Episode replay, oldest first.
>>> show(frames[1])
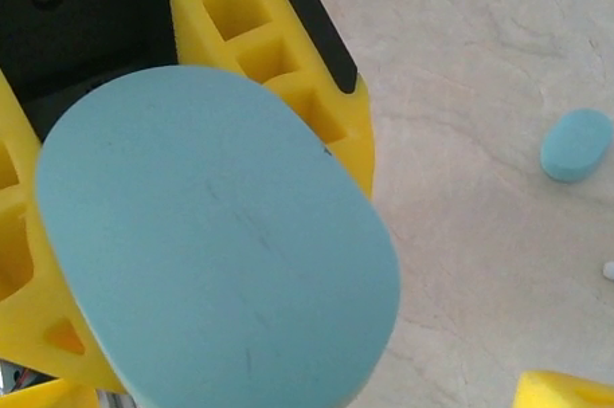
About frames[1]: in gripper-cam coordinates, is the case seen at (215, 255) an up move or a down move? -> up
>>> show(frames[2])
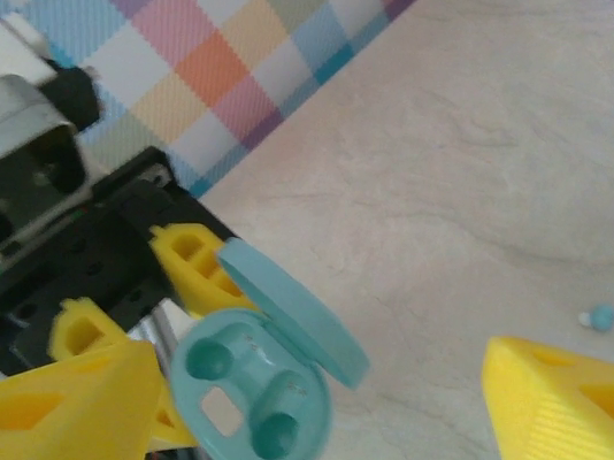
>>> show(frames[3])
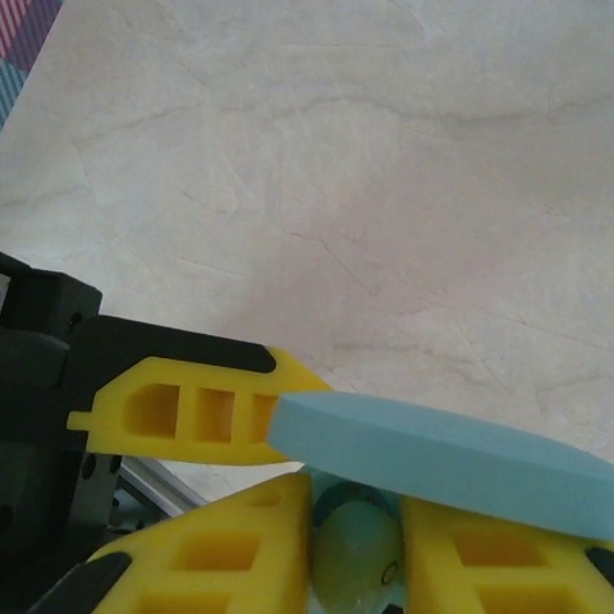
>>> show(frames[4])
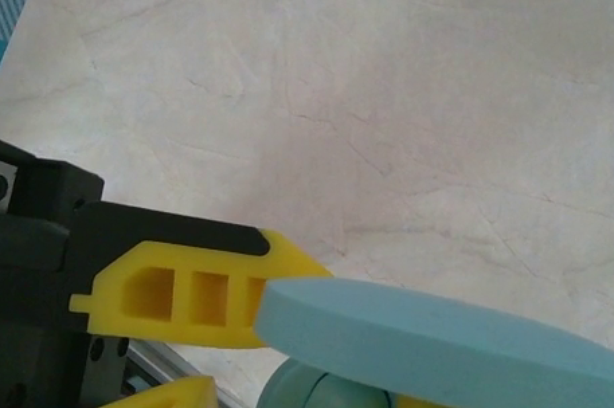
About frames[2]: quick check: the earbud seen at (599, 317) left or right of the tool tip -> right
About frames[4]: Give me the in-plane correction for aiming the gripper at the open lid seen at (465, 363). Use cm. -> 1.9 cm right, 2.6 cm up
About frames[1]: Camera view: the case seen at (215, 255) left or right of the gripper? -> left
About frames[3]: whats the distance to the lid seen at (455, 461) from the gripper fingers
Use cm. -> 3.5 cm
